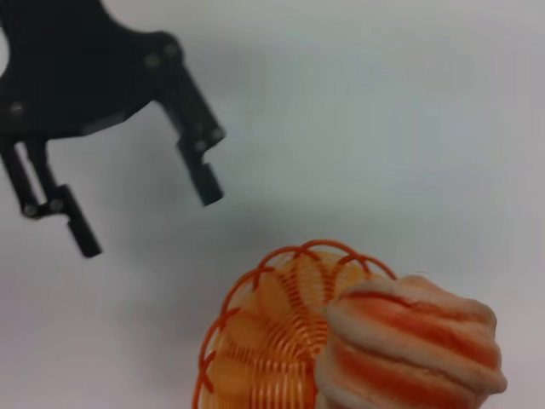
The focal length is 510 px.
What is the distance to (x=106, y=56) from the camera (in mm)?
195

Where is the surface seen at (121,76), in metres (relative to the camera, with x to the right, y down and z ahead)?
(-0.059, -0.049, 0.197)

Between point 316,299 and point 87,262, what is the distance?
0.142 metres

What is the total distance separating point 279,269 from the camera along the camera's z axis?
289mm

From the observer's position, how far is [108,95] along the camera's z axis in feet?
0.642

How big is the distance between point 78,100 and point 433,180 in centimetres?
26.4

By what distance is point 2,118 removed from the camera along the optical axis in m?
0.189

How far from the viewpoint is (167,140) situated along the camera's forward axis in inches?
14.44

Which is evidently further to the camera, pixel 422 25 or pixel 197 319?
pixel 422 25

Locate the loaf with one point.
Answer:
(409, 344)

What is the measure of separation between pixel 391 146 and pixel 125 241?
0.661ft

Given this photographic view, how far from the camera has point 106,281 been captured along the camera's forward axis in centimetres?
31.5

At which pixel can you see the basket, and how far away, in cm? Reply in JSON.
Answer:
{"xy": [255, 341], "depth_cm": 28.5}

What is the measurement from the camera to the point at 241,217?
1.113 ft

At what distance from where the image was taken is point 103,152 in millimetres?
357

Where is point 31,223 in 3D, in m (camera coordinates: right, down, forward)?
(-0.155, 0.011, 0.328)

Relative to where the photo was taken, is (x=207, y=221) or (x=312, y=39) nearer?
(x=207, y=221)

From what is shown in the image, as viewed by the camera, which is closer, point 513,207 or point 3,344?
point 3,344

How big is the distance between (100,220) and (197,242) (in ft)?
0.210
